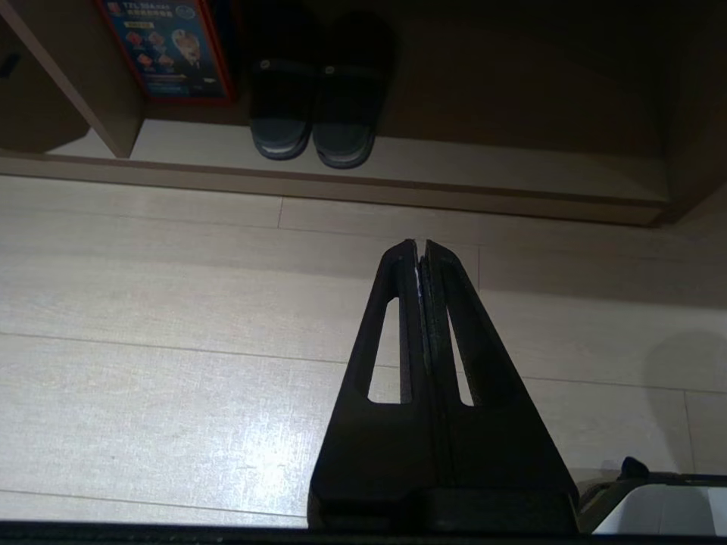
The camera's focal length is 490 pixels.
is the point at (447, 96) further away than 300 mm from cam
Yes.

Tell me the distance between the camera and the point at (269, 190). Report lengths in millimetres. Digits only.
762

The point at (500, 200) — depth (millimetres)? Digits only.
726

